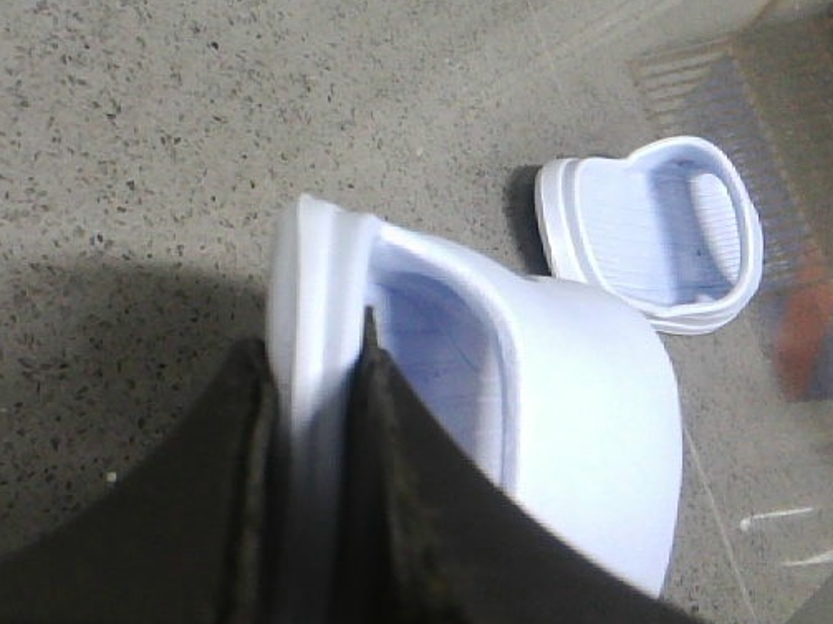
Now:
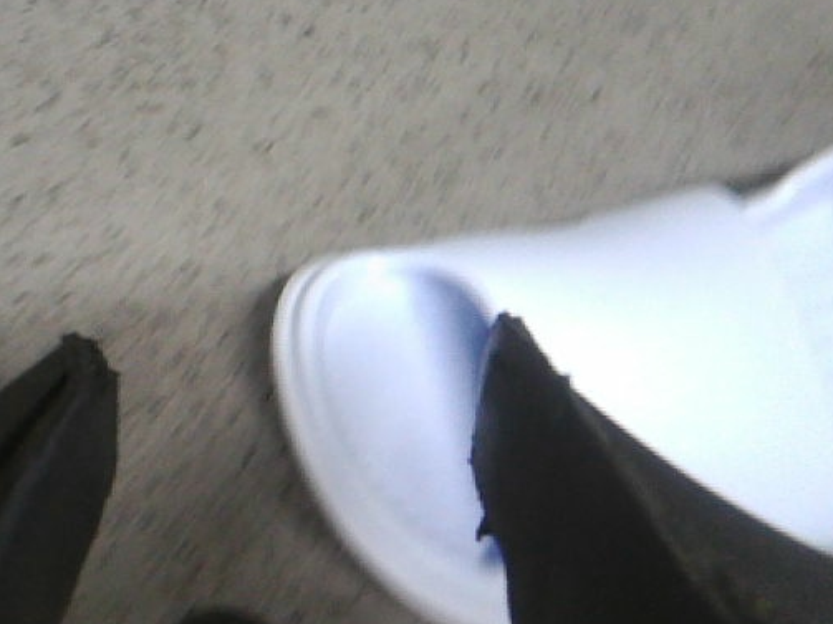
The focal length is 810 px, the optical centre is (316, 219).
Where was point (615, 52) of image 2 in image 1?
[432, 121]
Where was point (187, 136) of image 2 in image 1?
[107, 116]
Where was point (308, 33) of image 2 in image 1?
[211, 48]
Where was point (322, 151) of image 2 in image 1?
[218, 154]
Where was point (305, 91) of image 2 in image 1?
[207, 99]
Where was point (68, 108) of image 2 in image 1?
[1, 66]
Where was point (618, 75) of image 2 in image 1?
[434, 140]
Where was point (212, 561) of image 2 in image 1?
hidden
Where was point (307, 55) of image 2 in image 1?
[209, 67]
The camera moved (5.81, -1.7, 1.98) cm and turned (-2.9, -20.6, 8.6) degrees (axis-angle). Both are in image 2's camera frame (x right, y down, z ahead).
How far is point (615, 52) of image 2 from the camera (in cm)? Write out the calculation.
Match in image 1: (432, 121)
Lens distortion: small
With the camera's turn undone = (432, 121) rotated by (2.9, 20.6, -8.6) degrees = (739, 21)
Shift in x = 739 - 615 = 124 px
Pixels from centre = 739 - 316 = 423 px
Depth = (focal length · move right - pixels from centre · move ahead) / shift = (810 · 5.81 - 423 · 1.98) / 124 = (4706.1 - 837.54) / 124 = 3868.56 / 124 = 31.2 cm
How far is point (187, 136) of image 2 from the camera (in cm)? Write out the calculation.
Match in image 1: (107, 116)
Lens distortion: small
With the camera's turn undone = (107, 116) rotated by (2.9, 20.6, -8.6) degrees = (386, 88)
Shift in x = 386 - 187 = 199 px
Pixels from centre = 386 - 316 = 70 px
Depth = (focal length · move right - pixels from centre · move ahead) / shift = (810 · 5.81 - 70 · 1.98) / 199 = (4706.1 - 138.6) / 199 = 4567.5 / 199 = 23.0 cm
